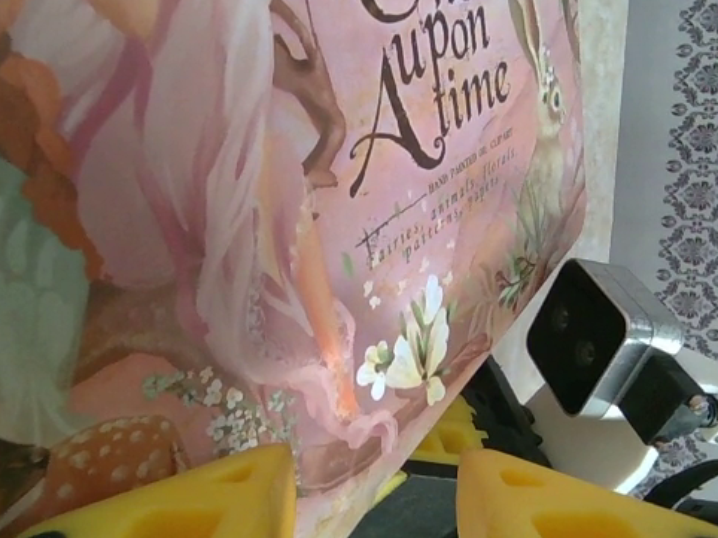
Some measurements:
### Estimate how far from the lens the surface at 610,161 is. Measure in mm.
about 571 millimetres

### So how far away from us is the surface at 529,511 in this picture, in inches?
about 2.7 inches

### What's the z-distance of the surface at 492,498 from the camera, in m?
about 0.073 metres

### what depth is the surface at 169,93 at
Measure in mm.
about 81 millimetres

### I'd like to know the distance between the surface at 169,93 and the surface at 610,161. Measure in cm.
about 56.8 centimetres

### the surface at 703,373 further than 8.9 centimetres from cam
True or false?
true

